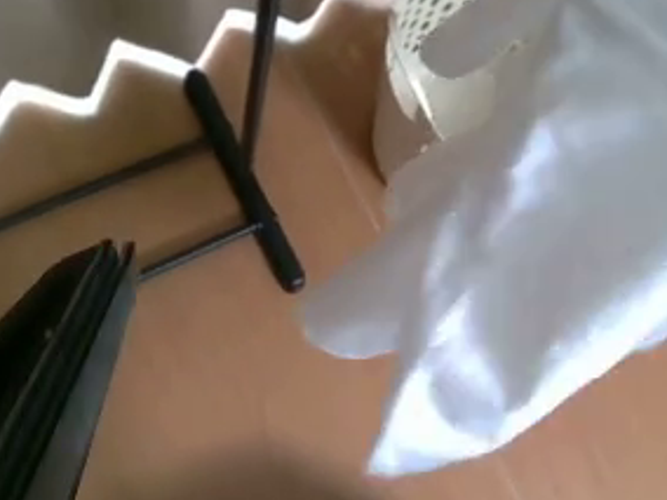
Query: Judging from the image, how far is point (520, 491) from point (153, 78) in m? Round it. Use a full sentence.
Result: In the real scene, point (520, 491) and point (153, 78) are separated by 0.9 m, point to point.
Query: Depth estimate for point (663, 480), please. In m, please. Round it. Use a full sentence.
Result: The distance between the lens and point (663, 480) is 1.3 m.
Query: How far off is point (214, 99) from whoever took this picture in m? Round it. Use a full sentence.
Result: From the viewpoint of this photo, point (214, 99) is 1.3 m away.
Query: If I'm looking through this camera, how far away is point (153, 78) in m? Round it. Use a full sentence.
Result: The photo places point (153, 78) at a depth of 1.3 m.
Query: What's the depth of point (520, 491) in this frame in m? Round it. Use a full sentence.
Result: As far as I can tell, point (520, 491) is 1.2 m from the camera.
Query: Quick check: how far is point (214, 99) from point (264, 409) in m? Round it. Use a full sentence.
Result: Point (214, 99) and point (264, 409) sit about 0.5 m from each other.
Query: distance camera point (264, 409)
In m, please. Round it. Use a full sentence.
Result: Point (264, 409) sits 1.2 m from the camera.
